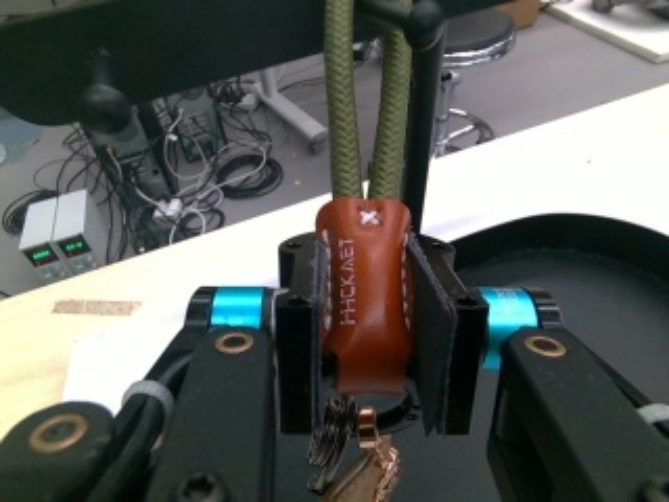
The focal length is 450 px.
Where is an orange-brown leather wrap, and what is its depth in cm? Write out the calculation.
Location: (362, 224)
Endpoints: (361, 200), (370, 392)
Size in the image = √((370 - 361)² + (392 - 200)²) = 192 px
True size ≈ 4.2 cm
Distance = focal length · true size / size in the image = 450 · 4.2 / 192 = 9.8 cm
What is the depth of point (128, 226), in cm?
136.1
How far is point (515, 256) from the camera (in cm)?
27.9
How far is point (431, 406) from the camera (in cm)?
8.0
